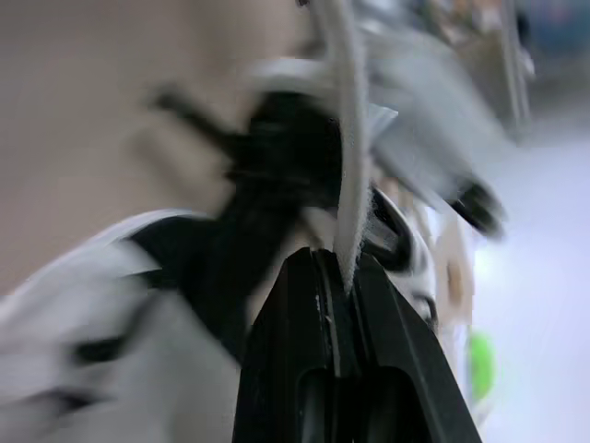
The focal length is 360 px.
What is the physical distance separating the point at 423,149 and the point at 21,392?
13.0 centimetres

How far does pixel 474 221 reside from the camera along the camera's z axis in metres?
0.113

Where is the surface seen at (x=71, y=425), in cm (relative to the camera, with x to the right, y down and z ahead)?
(-7.0, 6.2, 11.2)

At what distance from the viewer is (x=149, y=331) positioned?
0.130m

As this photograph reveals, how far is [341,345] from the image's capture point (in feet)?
0.201

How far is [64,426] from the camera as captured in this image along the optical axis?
11.0 cm

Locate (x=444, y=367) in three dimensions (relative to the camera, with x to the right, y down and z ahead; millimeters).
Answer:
(25, 24, 61)

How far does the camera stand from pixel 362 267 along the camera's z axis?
0.075m

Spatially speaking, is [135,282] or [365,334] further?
[135,282]

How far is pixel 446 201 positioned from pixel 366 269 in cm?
5.0

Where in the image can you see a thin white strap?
(347, 185)

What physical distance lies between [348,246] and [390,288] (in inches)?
0.51

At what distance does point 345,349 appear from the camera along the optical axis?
0.061 meters

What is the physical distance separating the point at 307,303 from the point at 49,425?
96 millimetres

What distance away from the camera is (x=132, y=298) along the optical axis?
0.124 m

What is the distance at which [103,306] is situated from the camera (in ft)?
0.386

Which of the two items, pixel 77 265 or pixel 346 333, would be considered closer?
pixel 346 333
